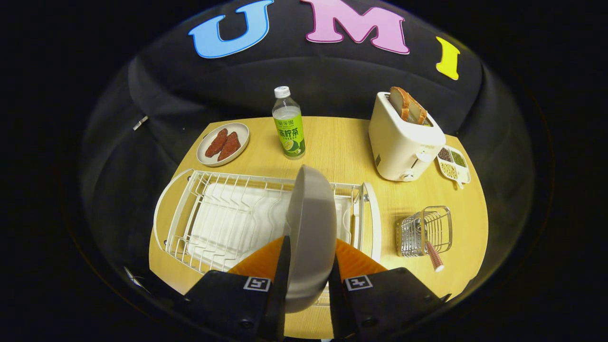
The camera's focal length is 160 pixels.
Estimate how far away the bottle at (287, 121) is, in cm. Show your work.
Actual size ≈ 5.7 cm
Edges: (275, 125), (302, 118)
Size in pixels = √((302 - 275)² + (125 - 118)²) = 28 px
Distance = focal length · actual size / size in pixels = 160 · 5.7 / 28 = 32.6 cm
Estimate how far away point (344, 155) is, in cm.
41.0
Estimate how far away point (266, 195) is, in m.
0.341
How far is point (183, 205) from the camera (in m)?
0.269
